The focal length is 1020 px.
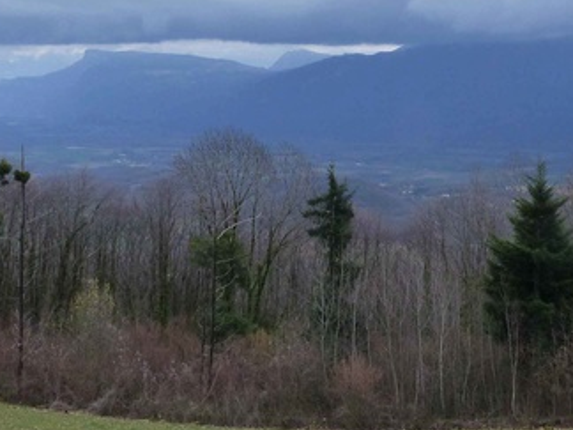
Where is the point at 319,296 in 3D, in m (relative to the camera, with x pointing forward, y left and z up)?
(68.38, -2.17, -5.30)

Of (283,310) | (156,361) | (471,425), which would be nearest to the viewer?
(471,425)

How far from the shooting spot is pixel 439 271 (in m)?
71.5

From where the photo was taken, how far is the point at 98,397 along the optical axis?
55.9 metres

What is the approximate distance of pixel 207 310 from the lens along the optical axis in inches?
2857

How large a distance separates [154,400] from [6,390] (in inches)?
331

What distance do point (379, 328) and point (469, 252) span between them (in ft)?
48.4

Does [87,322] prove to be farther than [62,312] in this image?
No

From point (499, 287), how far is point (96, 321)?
86.8ft

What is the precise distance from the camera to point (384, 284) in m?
71.0

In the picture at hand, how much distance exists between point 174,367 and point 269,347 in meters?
6.84

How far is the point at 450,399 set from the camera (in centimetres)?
5669

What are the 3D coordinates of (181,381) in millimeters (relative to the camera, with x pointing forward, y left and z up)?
(58174, 5874, -9199)

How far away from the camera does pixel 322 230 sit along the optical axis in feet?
227

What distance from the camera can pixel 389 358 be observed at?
193ft

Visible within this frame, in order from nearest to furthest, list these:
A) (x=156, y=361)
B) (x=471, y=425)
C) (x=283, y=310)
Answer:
(x=471, y=425)
(x=156, y=361)
(x=283, y=310)

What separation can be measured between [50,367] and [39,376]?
1067mm

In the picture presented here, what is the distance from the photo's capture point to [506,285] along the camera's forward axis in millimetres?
54918

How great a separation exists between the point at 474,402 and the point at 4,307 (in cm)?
3958

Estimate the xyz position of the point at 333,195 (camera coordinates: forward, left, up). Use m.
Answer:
(68.69, -3.14, 1.35)

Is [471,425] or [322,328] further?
[322,328]

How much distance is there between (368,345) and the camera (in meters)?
63.5

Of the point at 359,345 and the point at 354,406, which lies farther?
the point at 359,345
